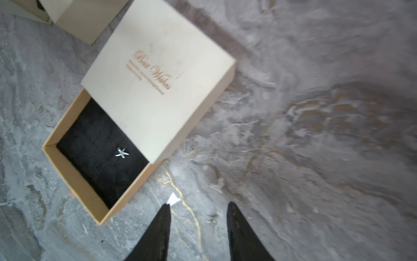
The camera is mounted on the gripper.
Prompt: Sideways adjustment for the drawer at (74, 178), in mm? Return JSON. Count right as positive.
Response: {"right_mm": -127}

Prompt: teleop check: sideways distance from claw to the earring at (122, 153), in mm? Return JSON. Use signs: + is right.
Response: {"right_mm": -76}

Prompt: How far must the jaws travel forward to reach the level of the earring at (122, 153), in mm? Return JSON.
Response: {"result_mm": 53}

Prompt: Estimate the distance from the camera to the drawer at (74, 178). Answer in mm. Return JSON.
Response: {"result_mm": 146}

